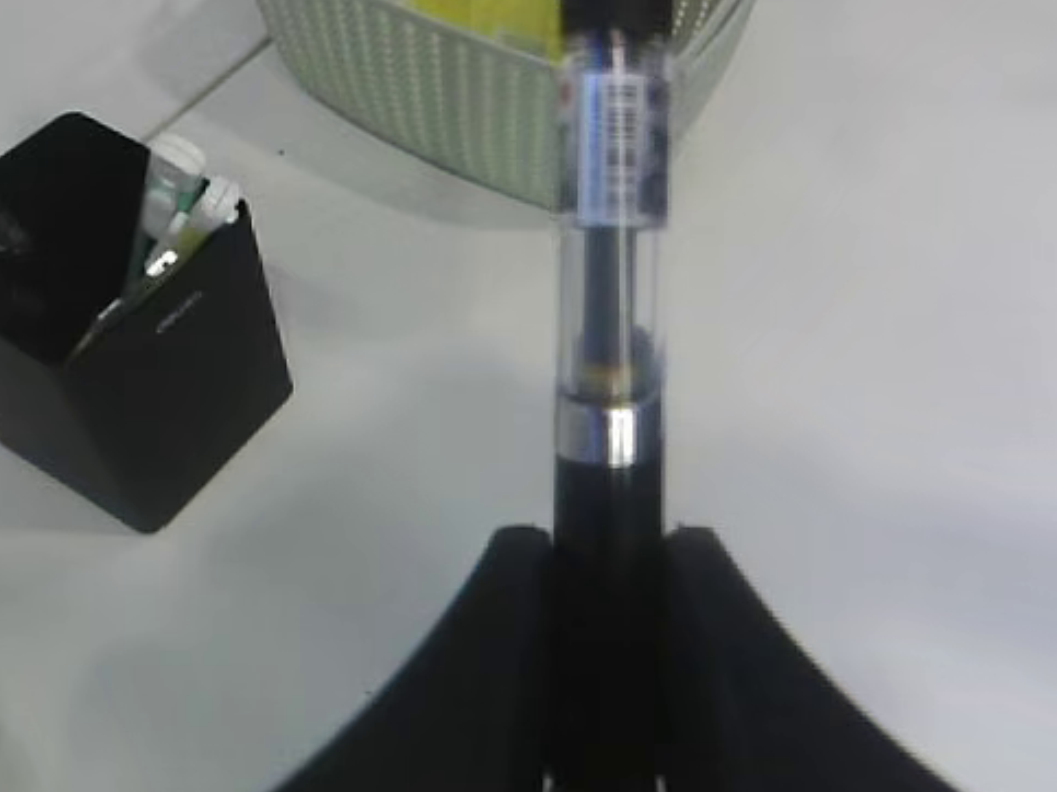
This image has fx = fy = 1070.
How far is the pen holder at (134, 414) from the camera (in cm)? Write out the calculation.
Physical size ~ 12.2 cm
Opposite edges: (4, 155), (222, 464)
Size in the image = sqrt((222 - 4)**2 + (464 - 155)**2) = 378 px
Depth = focal length * physical size / size in the image = 1070 * 12.2 / 378 = 34.5 cm
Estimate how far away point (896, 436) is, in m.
0.413
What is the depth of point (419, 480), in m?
0.388
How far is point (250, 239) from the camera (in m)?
0.334
